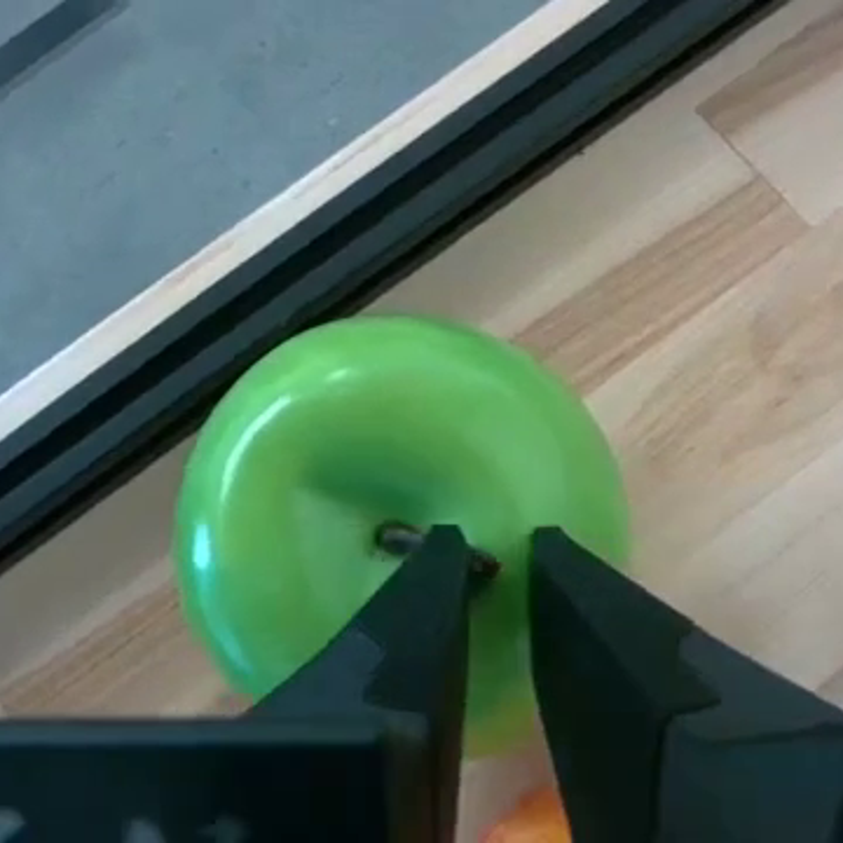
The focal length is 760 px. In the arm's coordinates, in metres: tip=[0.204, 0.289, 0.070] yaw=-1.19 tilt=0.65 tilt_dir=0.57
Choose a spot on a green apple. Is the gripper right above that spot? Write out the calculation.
Green apple: pixel (378, 457)
Spot straight below the gripper: (515, 594)
Gap right in the image ≈ -0.017 m
Gap up in the image ≈ 0.014 m
Image right, in the arm's axes = (cos(yaw), sin(yaw)) = (cos(-1.19), sin(-1.19)) = (0.372, -0.928)
Image up, in the arm's axes = (-sin(yaw), cos(yaw)) = (0.928, 0.372)
Move = gap right × image right + gap up × image up = -0.017 × (0.372, -0.928) + 0.014 × (0.928, 0.372) = (0.007, 0.021) m
Target = tip + move = (0.204, 0.289) + (0.007, 0.021) = (0.211, 0.310) m
Length of the move = √(0.007² + 0.021²) = 0.022 m
Lined up (within 0.02 m)? 0.022 ≥ 0.02, so no
